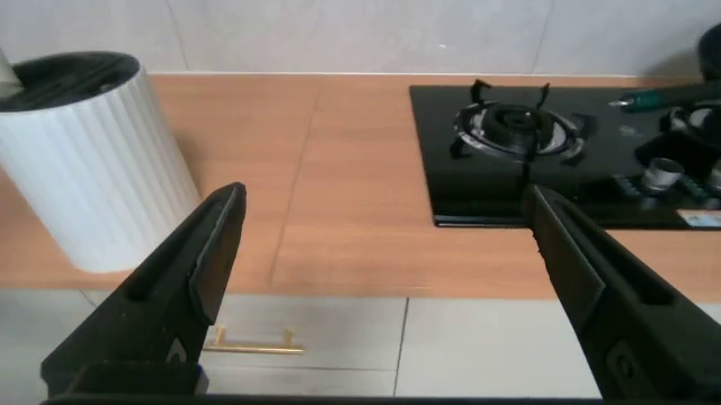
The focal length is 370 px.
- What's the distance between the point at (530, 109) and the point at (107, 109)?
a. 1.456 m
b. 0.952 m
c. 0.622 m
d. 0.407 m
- c
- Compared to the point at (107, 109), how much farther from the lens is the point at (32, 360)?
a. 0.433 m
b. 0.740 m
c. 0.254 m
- c
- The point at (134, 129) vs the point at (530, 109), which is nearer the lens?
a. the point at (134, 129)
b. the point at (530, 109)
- a
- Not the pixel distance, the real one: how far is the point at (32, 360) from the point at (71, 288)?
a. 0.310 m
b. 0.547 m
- a
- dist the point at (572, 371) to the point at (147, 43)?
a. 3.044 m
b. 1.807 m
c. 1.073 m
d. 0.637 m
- c
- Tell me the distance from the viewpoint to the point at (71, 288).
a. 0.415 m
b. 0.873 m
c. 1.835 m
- a
